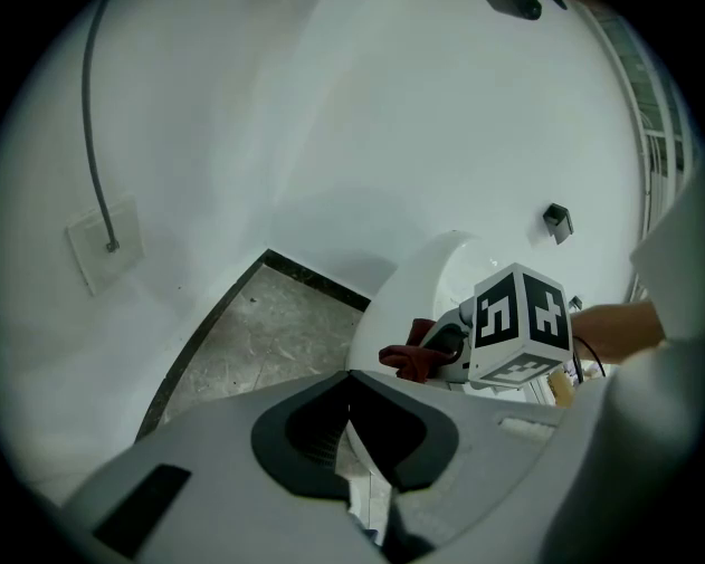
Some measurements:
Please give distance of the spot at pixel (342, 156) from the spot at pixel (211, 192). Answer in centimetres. Roughly 45.8 cm in a straight line.
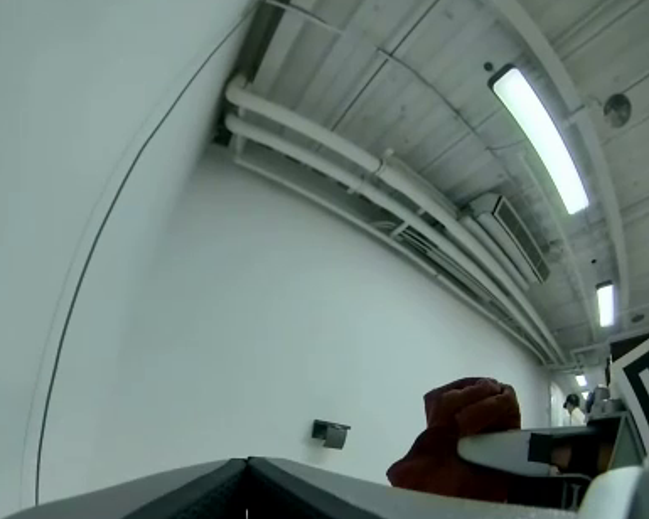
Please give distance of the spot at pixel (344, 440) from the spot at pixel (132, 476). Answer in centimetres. Roughly 106.7 cm in a straight line.
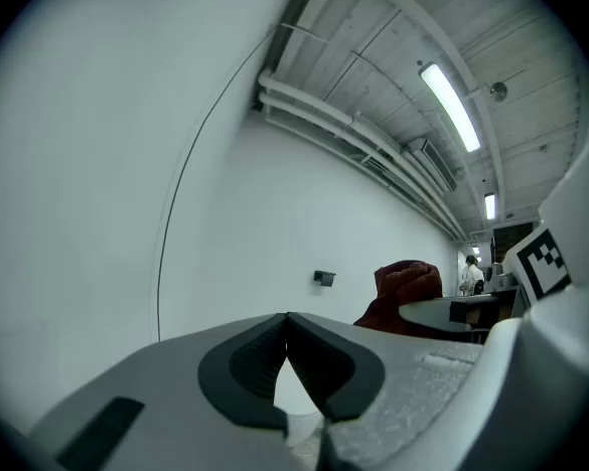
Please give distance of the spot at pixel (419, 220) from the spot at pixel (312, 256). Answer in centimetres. Roughly 264.9 cm in a straight line.
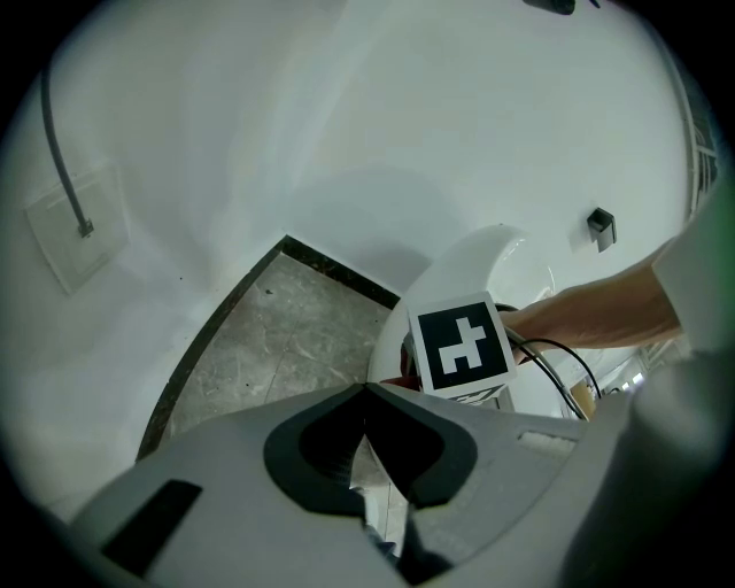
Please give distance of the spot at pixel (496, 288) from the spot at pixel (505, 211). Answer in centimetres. Roughly 39.9 cm in a straight line.
